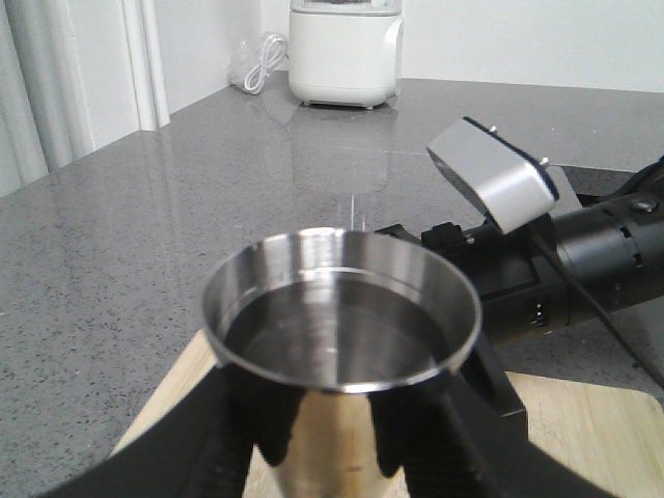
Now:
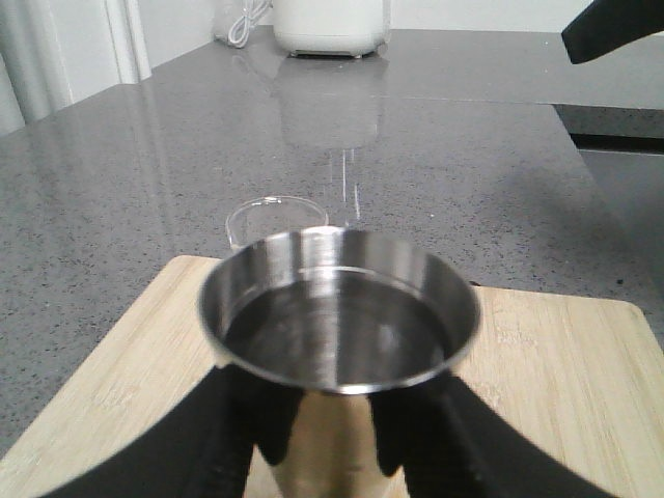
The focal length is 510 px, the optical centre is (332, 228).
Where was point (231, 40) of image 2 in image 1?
[247, 87]
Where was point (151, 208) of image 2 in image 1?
[175, 267]
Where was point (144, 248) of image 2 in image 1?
[170, 312]
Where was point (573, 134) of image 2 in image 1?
[580, 195]
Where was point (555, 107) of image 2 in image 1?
[564, 169]
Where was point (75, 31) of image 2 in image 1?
[100, 81]
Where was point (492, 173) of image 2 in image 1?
hidden
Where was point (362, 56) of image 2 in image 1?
[373, 107]
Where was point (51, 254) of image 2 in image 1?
[79, 316]
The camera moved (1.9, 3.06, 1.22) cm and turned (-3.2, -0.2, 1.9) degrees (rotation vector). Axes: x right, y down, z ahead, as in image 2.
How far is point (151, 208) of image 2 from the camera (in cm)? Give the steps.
In image 1: (175, 267)
Lens distortion: small
Without the rotation = (175, 267) rotated by (3.2, 0.2, -1.9) degrees = (178, 244)
Shift in y = 244 − 208 = 36 px
Pixels from centre = 244 − 228 = 16 px
Depth = (focal length × move down − pixels from centre × move ahead) / shift = (510 × 3.06 − 16 × 1.22) / 36 = (1560.6 − 19.52) / 36 = 1541.08 / 36 = 42.8 cm
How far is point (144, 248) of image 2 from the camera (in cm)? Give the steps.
In image 1: (170, 312)
Lens distortion: small
Without the rotation = (170, 312) rotated by (3.2, 0.2, -1.9) degrees = (176, 288)
Shift in y = 288 − 248 = 40 px
Pixels from centre = 288 − 228 = 60 px
Depth = (focal length × move down − pixels from centre × move ahead) / shift = (510 × 3.06 − 60 × 1.22) / 40 = (1560.6 − 73.2) / 40 = 1487.4 / 40 = 37.2 cm
